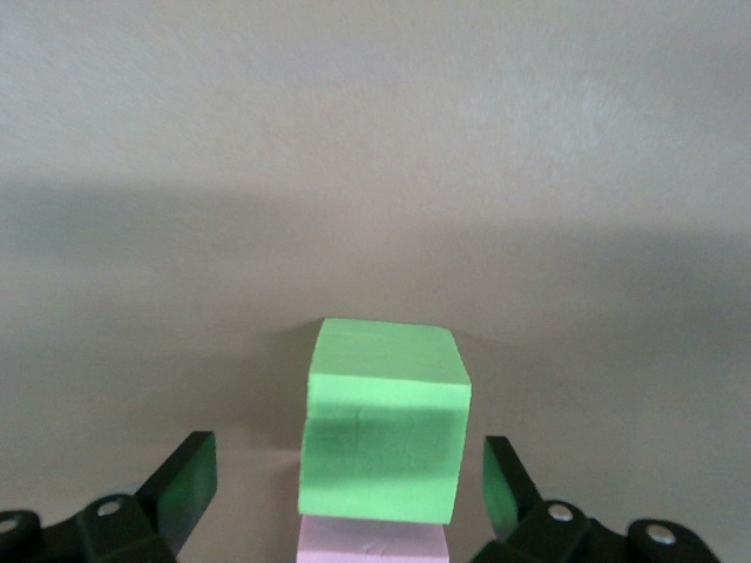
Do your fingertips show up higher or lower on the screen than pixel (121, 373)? Lower
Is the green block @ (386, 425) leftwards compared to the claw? No
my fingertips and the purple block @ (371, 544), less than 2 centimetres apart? No
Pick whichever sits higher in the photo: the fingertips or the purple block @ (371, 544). The fingertips
